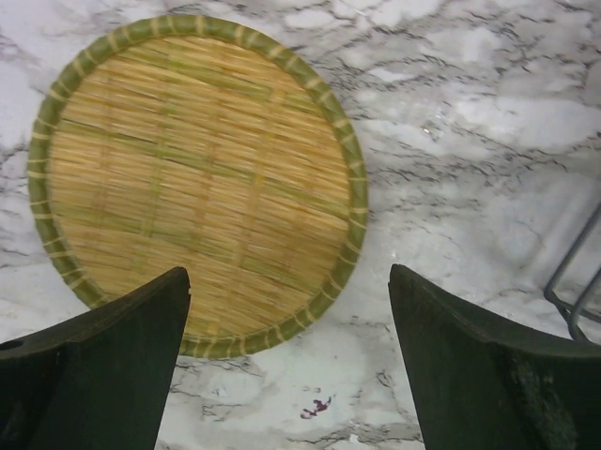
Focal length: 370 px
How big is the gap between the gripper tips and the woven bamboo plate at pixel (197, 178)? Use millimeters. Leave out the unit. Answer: 85
